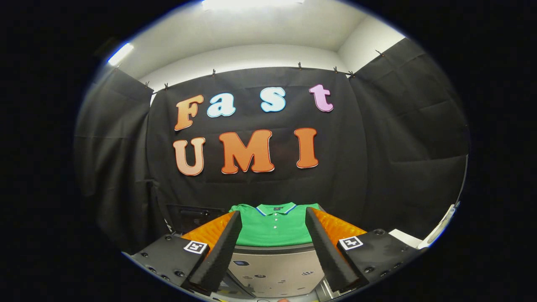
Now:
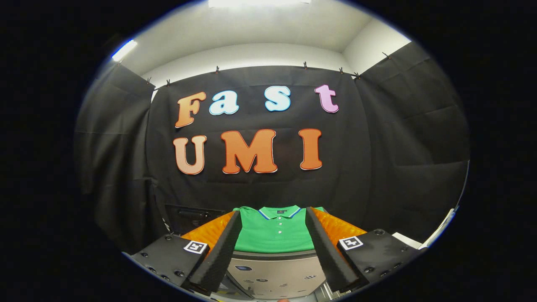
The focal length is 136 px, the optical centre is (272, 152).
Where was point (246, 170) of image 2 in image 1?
[244, 170]
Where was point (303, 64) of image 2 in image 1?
[298, 65]
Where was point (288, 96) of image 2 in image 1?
[283, 97]
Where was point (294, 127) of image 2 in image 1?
[289, 127]
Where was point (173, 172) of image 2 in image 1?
[173, 174]
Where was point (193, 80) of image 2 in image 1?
[190, 83]
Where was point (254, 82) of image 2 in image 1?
[250, 83]
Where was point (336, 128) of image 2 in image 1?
[331, 126]
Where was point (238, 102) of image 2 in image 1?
[235, 104]
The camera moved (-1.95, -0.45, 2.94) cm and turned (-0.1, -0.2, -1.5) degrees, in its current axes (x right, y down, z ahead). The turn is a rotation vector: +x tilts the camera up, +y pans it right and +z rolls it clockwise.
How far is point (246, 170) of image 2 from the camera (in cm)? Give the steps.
In image 1: (244, 170)
Lens distortion: small
Corrected for the turn = (244, 170) rotated by (0.1, 0.2, 1.5) degrees = (244, 169)
Disparity in x = 244 - 246 = -2 px, too small to triangulate
Estimated depth ≈ 92.3 cm
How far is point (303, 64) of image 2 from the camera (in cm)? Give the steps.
In image 1: (298, 65)
Lens distortion: too large to triangulate
Estimated depth ≈ 110.2 cm
